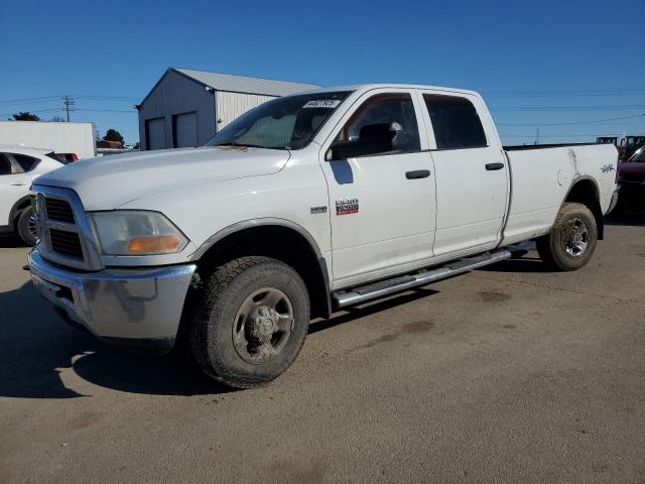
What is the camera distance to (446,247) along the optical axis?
4688 mm

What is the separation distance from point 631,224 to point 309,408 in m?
10.3

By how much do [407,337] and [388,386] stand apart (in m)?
0.95

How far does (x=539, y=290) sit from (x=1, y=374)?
5004 mm

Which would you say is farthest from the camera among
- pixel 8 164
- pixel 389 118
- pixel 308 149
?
pixel 8 164

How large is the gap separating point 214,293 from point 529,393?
2042mm

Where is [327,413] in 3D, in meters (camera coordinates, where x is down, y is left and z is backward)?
(1.01, -0.03, -3.14)

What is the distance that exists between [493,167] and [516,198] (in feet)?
1.72

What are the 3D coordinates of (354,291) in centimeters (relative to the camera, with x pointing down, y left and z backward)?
(37, -24, -397)

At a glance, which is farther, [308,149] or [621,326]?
[621,326]

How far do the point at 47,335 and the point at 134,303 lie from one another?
2136mm

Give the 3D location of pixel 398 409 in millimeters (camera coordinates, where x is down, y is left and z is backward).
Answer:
(997, -452, -3162)

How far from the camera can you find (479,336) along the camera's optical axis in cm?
436

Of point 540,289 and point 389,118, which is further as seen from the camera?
point 540,289

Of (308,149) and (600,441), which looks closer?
(600,441)

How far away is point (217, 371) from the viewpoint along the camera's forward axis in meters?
3.21

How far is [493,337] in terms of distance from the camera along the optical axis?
4.32 meters

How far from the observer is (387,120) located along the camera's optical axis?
14.3 feet

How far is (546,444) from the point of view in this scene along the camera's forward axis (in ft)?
9.06

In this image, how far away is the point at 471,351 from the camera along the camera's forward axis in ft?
13.3

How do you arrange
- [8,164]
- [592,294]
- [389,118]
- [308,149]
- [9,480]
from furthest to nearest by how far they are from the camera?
1. [8,164]
2. [592,294]
3. [389,118]
4. [308,149]
5. [9,480]

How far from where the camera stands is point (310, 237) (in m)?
3.57

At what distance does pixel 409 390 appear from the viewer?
11.2 feet
